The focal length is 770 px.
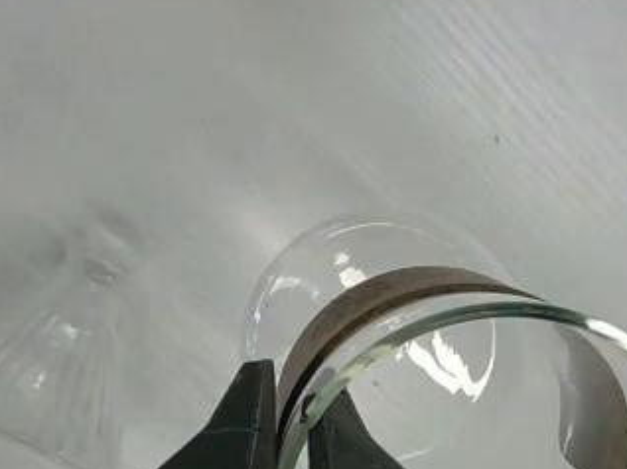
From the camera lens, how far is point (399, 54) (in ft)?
1.145

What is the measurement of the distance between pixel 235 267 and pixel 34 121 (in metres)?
0.106

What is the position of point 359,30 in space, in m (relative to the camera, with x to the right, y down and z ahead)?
(0.020, -0.089, 0.345)

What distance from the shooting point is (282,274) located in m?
0.348

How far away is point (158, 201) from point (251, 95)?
0.061 meters

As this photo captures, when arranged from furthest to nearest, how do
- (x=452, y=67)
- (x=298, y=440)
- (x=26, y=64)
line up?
1. (x=452, y=67)
2. (x=26, y=64)
3. (x=298, y=440)

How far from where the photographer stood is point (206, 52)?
1.102 ft

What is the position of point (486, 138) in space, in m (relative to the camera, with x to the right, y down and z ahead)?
(0.078, -0.043, 0.358)

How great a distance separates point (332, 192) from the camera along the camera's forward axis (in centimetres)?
34.9

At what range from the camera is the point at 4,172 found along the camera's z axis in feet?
1.070

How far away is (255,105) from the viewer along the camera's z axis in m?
0.341

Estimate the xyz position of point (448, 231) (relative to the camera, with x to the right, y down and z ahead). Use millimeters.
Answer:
(62, -1, 359)

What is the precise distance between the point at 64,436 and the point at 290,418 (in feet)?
0.844

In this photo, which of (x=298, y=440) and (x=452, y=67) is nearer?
(x=298, y=440)

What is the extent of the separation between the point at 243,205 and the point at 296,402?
8.96 inches

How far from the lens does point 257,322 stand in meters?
0.348

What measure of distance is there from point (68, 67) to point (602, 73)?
0.786ft

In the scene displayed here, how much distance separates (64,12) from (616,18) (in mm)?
246

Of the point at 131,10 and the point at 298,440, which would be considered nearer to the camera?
the point at 298,440

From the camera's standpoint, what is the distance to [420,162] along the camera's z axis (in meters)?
0.354

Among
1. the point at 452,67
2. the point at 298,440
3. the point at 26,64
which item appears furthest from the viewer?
the point at 452,67

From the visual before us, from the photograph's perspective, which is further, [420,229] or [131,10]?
[420,229]

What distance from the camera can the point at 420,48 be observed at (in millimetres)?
351
